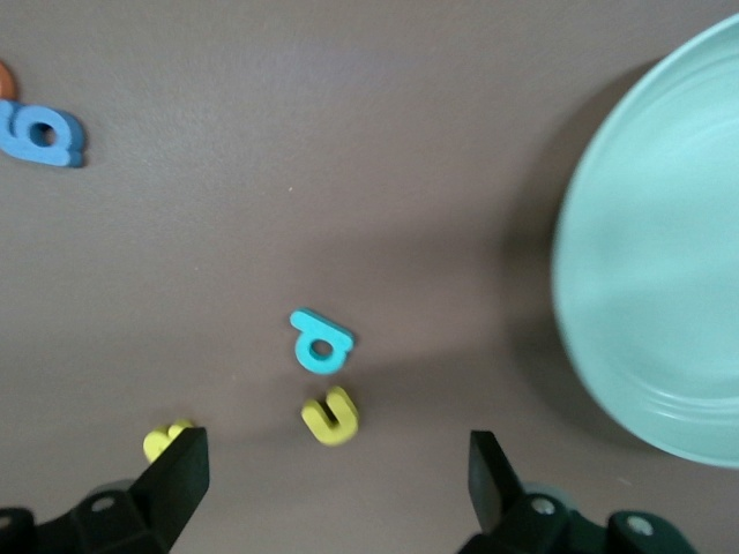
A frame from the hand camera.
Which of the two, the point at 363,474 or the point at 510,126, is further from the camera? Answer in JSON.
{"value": "point at 363,474"}
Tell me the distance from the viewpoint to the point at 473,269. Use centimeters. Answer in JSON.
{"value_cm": 21.1}
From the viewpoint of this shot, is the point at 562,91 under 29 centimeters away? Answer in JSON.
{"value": true}
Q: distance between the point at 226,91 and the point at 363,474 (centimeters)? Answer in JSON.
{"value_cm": 19.8}
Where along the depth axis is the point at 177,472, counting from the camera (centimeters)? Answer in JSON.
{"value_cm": 12.6}
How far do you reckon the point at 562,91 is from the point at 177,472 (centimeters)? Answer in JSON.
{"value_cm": 20.8}
